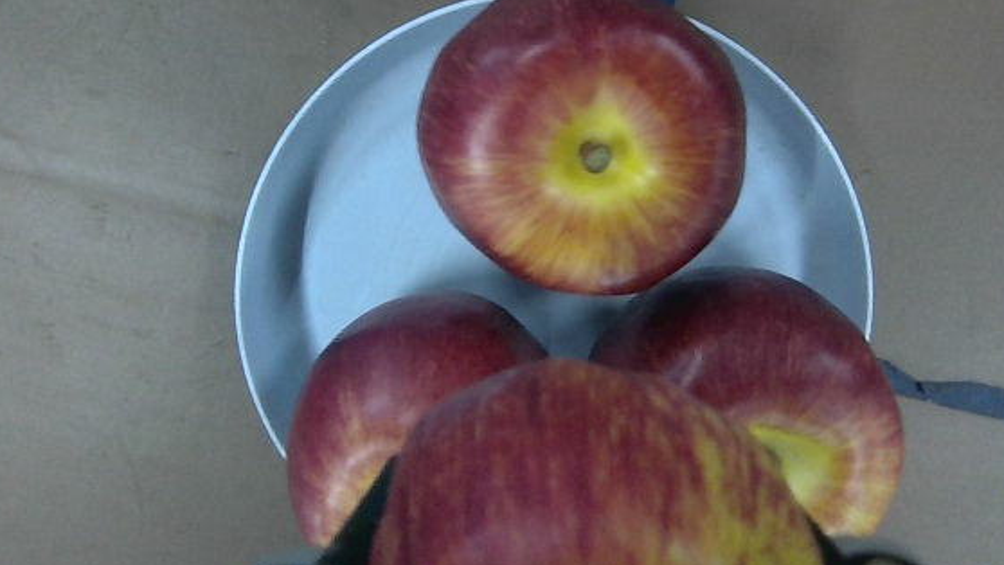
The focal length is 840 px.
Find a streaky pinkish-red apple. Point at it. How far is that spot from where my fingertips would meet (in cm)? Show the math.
Where the fingertips would meet: pixel (567, 490), depth ≈ 16.0 cm
Streaky pinkish-red apple: pixel (596, 497), depth ≈ 9.8 cm
Ahead = object depth - fingertip depth = 9.8 - 16.0 = -6.2 cm
Right of the fingertips ≈ -0.1 cm
Down from the fingertips ≈ -2.2 cm
Straight-line distance = √(ahead² + right² + down²) = √((-6.2)² + (-0.1)² + (-2.2)²) = 6.6 cm
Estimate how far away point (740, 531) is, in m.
0.099
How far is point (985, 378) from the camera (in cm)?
25.7
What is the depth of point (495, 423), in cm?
11.3
